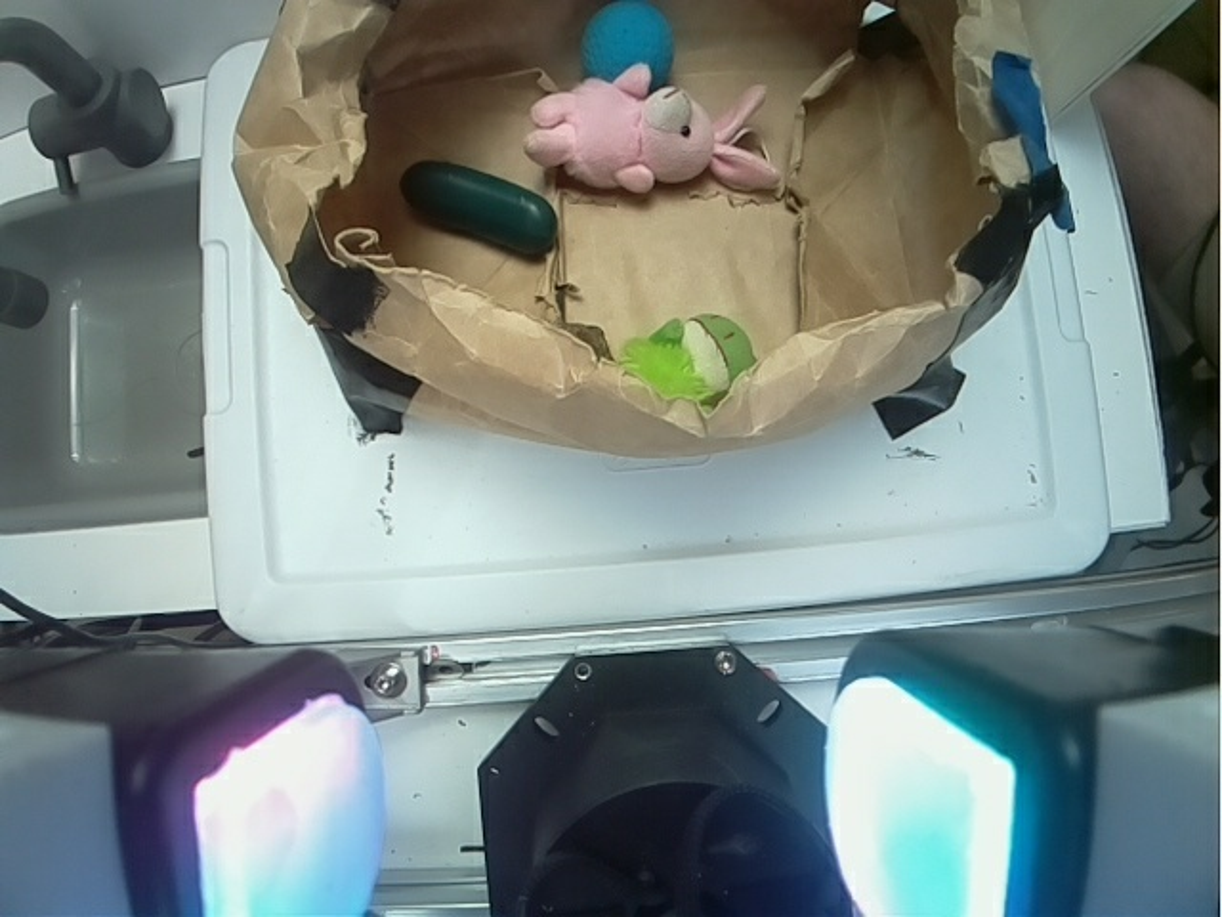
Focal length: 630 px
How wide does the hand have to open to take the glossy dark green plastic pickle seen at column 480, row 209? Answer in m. approx. 0.028 m
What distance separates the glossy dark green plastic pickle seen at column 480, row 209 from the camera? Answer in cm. approx. 26.8 cm
